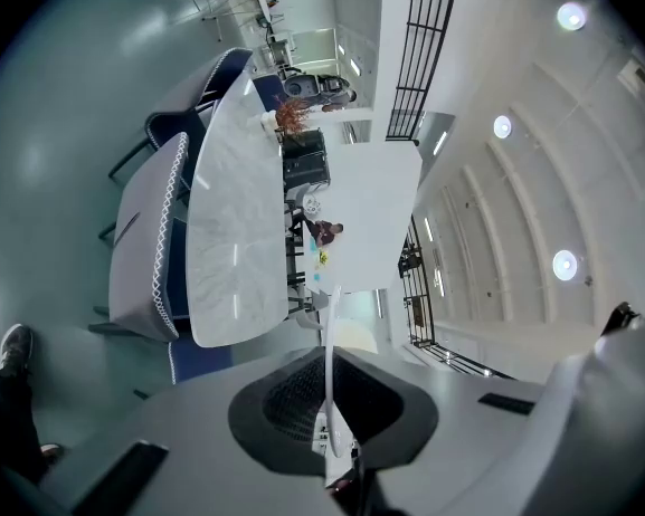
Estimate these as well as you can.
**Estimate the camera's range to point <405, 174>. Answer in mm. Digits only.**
3847

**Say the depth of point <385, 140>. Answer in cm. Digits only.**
410.4

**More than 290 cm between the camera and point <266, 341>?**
no

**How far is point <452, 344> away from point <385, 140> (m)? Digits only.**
7.405

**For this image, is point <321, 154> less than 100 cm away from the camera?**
no

